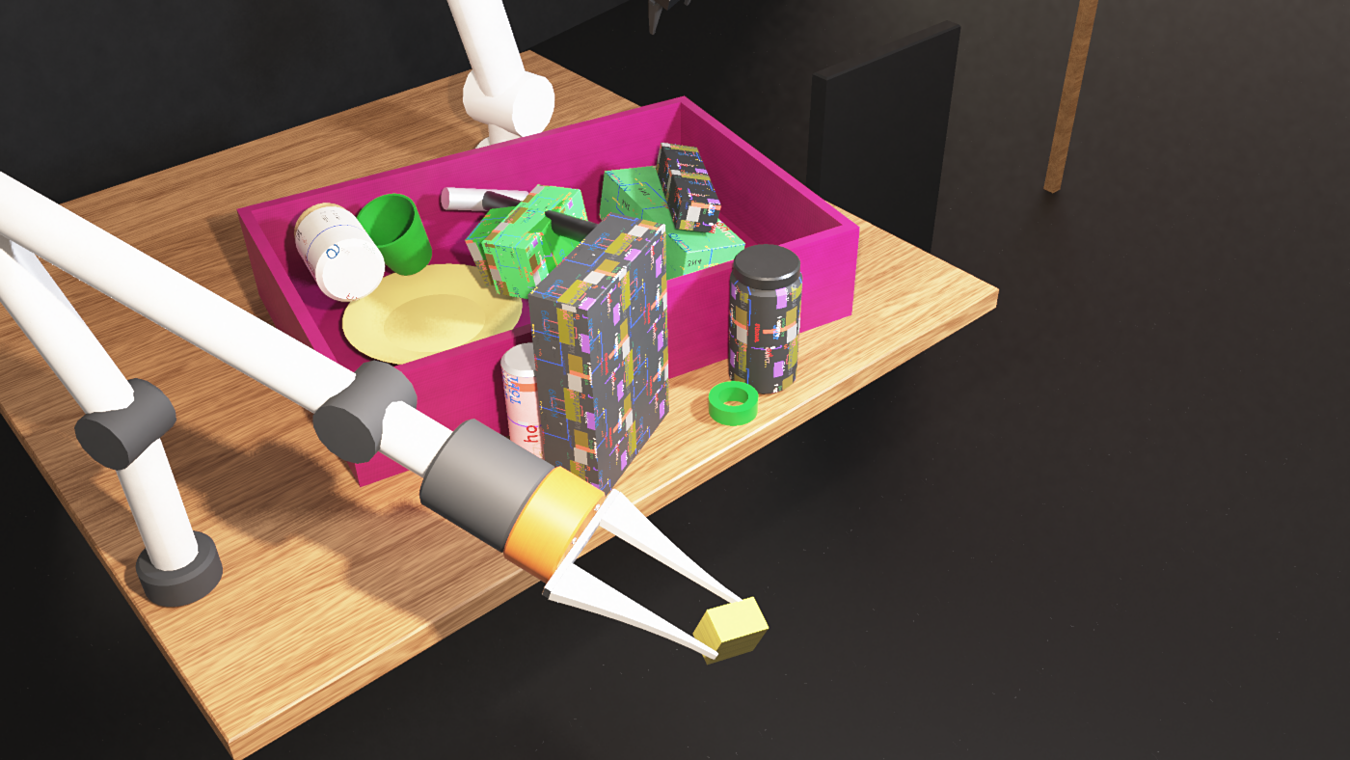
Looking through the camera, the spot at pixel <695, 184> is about 4.7 ft away.
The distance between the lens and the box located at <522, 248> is 4.4 ft.
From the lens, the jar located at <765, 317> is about 4.2 ft away.
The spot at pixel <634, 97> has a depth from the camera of 13.3 ft.
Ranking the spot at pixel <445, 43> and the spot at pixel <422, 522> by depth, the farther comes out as the spot at pixel <445, 43>.
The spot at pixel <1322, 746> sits 6.7 ft from the camera.
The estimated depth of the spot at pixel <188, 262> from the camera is 5.1 ft.
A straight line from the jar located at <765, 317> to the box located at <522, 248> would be 0.9 ft long.
